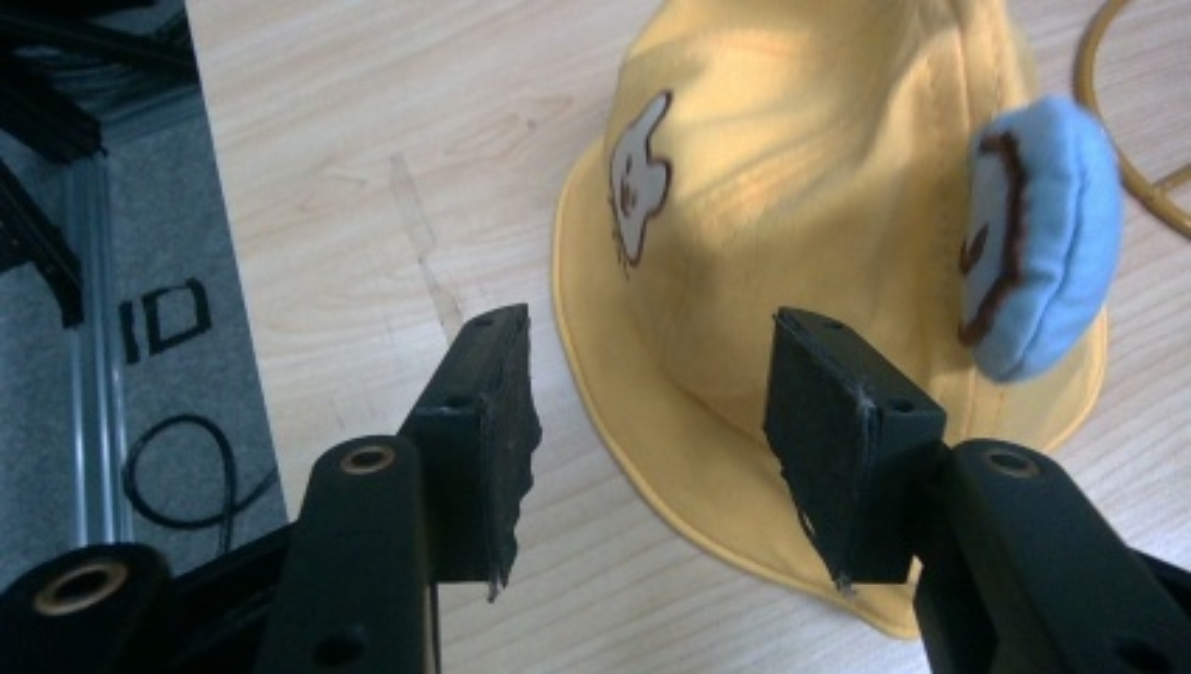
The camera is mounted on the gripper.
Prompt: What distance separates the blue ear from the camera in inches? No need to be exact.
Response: 3 inches

